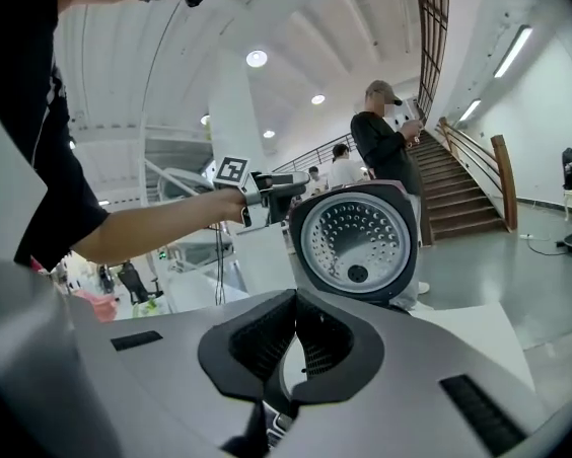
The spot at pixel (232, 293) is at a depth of 53.7 inches.
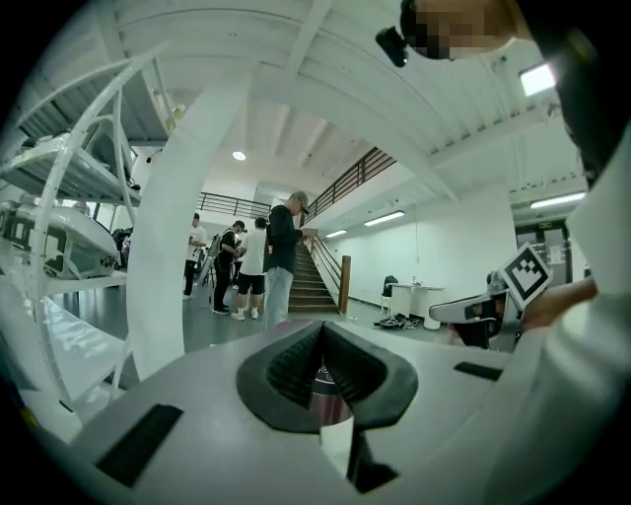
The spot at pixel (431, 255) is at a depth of 104.2 inches.
